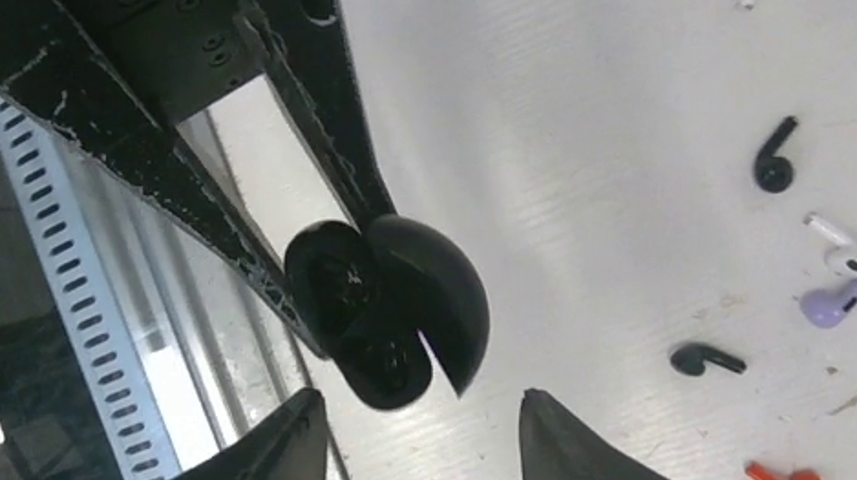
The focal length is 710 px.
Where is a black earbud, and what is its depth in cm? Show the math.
Pixel: (770, 168)
Endpoints: (772, 192), (777, 129)
Size in pixels = sqrt((777 - 772)^2 + (192 - 129)^2) = 63 px
Real size ≈ 2.7 cm
Distance = focal length * real size / size in pixels = 710 * 2.7 / 63 = 30.4 cm
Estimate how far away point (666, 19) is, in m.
0.312
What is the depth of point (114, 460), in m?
0.404
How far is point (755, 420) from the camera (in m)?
0.319
